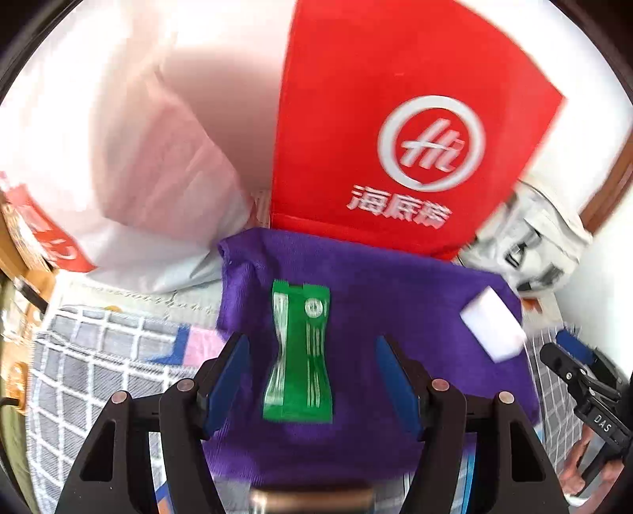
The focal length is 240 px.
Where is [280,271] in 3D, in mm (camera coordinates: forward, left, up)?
(228, 31, 4)

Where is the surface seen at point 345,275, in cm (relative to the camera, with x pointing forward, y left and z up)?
(24.2, -3.3, 0.0)

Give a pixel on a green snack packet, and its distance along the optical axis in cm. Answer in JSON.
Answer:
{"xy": [299, 356], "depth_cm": 19.2}

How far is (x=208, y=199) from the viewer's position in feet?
0.53

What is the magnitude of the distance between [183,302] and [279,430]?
0.14m

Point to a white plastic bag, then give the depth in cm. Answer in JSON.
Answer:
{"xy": [119, 158], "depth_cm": 7.7}

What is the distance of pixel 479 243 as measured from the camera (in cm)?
26.7

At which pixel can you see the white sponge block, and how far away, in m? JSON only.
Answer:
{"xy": [493, 328], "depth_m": 0.212}

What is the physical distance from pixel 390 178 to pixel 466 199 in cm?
8.0

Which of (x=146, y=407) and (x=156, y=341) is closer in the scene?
(x=146, y=407)

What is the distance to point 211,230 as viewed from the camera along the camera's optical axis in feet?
0.59

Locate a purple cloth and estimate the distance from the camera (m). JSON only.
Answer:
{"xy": [396, 308], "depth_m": 0.243}

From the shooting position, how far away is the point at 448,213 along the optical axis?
19.8 centimetres

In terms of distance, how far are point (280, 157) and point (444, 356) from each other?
0.815ft

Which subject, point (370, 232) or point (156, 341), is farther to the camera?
point (370, 232)

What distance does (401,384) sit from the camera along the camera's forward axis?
0.08 m

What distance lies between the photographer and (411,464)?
0.16 m

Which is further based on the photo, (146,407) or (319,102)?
(319,102)

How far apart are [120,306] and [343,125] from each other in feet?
0.82

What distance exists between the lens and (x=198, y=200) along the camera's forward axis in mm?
151

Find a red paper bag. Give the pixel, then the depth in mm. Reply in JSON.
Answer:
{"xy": [396, 119], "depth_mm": 130}

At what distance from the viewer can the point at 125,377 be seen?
153mm
